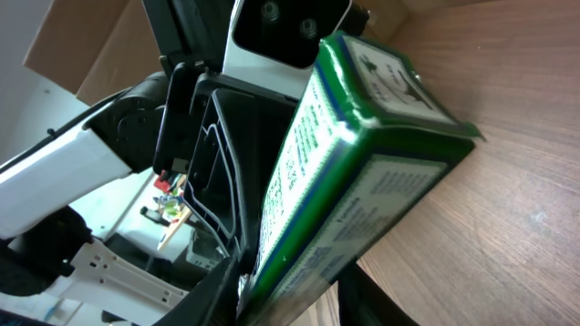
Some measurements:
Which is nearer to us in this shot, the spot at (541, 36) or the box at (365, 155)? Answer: The box at (365, 155) is closer to the camera.
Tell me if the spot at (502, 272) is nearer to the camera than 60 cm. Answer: Yes.
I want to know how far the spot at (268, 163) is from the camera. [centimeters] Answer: It's about 11.8 cm away.
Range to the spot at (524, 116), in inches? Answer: It's about 15.5 in away.
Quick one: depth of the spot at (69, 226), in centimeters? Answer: About 35.0 cm from the camera.
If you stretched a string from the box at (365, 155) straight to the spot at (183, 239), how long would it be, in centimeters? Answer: Looks like 263.2 cm.
